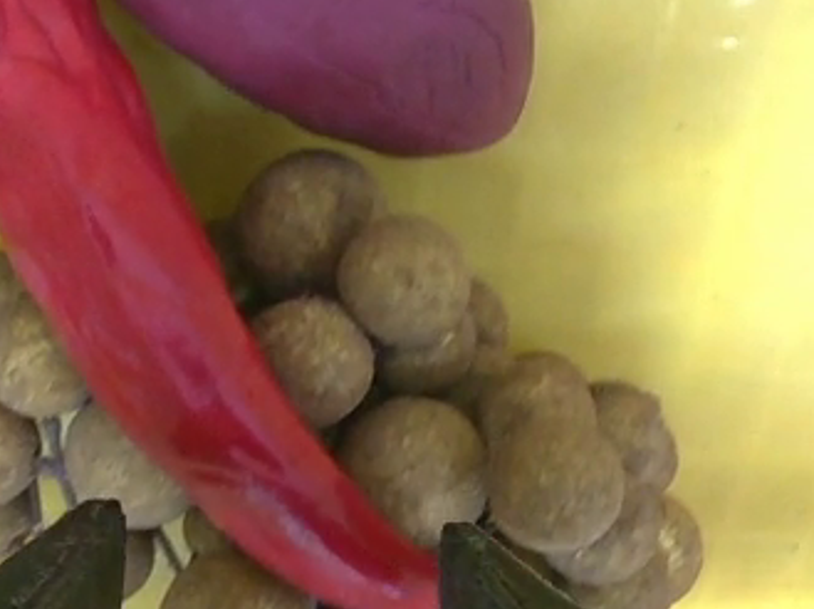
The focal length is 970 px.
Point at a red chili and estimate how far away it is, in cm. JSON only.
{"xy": [97, 224], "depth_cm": 13.9}
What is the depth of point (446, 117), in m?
0.154
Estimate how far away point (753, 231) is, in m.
0.206
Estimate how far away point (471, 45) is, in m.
0.147
